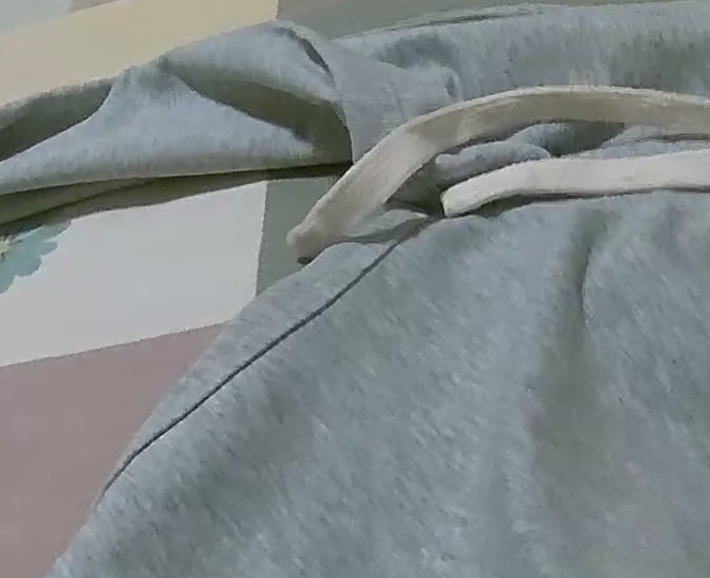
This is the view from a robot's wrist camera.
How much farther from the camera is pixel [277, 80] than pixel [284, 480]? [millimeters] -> roughly 104 mm
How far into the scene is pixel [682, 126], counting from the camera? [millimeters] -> roughly 277 mm
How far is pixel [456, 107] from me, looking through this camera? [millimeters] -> roughly 297 mm
